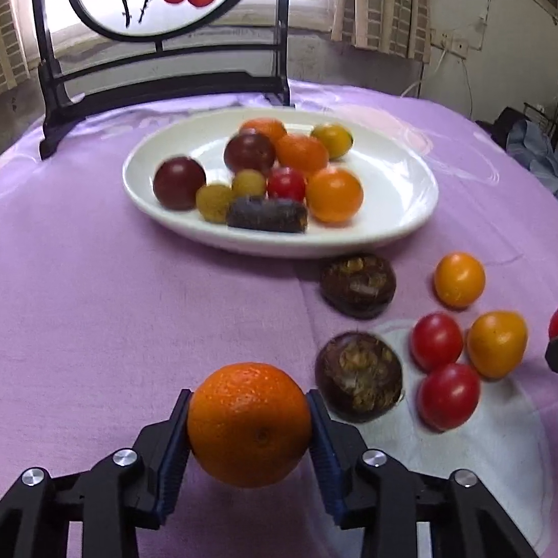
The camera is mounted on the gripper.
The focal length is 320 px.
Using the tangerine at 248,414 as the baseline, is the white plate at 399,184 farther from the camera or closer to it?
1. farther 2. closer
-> 1
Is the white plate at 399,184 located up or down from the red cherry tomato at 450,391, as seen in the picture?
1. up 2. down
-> 1
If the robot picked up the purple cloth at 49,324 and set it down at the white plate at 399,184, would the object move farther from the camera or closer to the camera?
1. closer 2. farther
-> 2
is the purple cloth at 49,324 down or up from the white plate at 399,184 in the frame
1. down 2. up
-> 1
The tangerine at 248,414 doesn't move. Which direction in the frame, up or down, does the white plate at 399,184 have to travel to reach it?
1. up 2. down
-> 2
